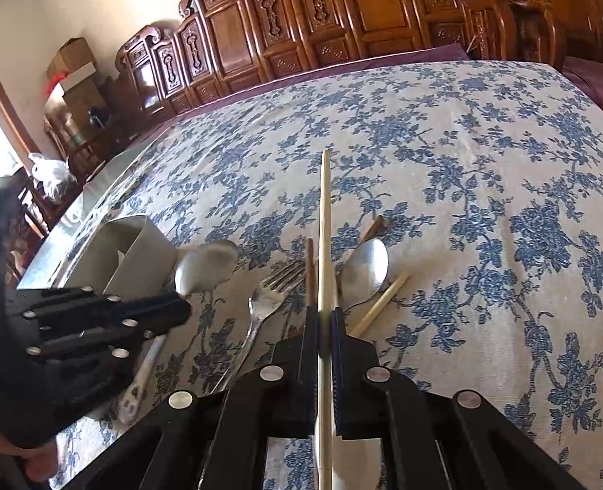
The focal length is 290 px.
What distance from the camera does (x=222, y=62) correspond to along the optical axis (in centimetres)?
122.2

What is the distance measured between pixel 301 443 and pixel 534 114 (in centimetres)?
40.5

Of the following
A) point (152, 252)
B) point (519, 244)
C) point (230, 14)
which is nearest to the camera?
point (519, 244)

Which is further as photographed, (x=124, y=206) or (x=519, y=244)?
(x=124, y=206)

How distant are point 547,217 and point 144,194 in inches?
21.78

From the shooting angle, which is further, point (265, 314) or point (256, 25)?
point (256, 25)

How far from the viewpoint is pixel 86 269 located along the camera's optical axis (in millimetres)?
284

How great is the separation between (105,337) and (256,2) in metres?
1.431

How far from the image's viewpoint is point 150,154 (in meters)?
0.630

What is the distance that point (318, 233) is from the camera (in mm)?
238

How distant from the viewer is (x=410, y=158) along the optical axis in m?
0.262

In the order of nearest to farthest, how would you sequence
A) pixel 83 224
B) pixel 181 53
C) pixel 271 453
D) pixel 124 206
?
pixel 271 453 < pixel 124 206 < pixel 83 224 < pixel 181 53

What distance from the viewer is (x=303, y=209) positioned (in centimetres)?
26.6

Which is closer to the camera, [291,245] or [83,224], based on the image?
[291,245]

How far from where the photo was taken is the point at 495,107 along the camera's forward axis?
27.8cm

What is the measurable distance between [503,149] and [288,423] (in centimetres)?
29.2

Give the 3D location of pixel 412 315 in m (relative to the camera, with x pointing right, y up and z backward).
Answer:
(0.066, -0.042, -0.162)

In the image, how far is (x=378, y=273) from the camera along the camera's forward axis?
0.181m

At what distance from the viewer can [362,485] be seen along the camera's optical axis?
105 millimetres

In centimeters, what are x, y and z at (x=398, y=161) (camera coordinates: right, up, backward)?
(9.3, 8.1, -26.4)

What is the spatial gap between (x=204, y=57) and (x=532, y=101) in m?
1.490

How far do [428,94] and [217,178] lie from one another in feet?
1.041

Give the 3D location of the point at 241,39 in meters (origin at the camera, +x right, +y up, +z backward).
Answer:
(-0.303, 0.971, -1.117)
